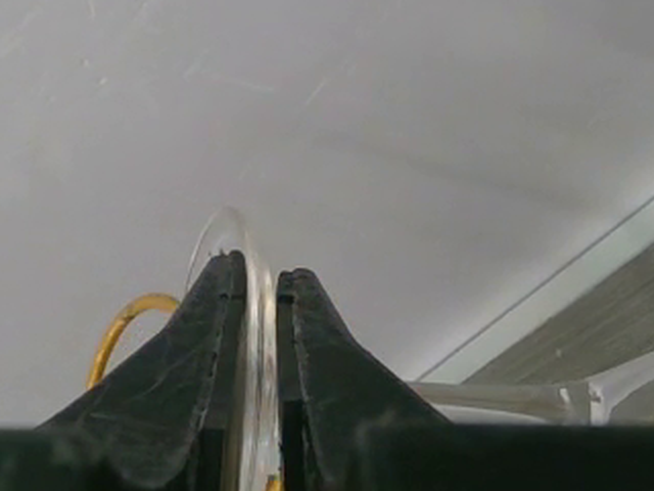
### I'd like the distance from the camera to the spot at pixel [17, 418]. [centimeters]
51.2 cm.

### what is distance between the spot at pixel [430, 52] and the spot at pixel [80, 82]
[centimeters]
14.5 cm.

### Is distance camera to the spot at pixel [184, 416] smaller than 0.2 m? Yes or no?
Yes.

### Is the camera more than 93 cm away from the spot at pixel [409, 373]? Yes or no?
No.

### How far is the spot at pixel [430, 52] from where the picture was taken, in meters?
0.373 m.

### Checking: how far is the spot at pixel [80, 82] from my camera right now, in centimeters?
33.1 cm.

